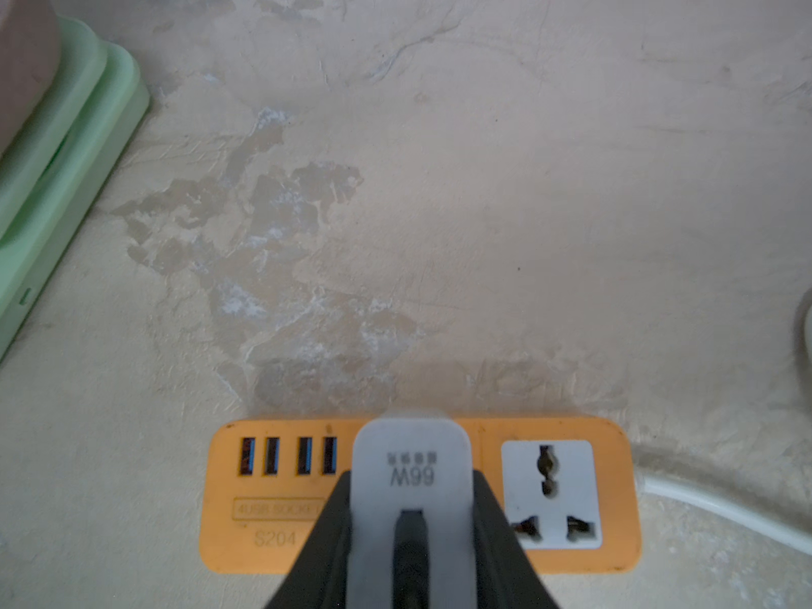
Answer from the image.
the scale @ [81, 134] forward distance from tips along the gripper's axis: 124mm.
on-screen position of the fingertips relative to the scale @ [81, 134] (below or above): Below.
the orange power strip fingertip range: 69mm.
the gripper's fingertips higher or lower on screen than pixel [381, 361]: Lower.
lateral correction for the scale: Left 169mm.
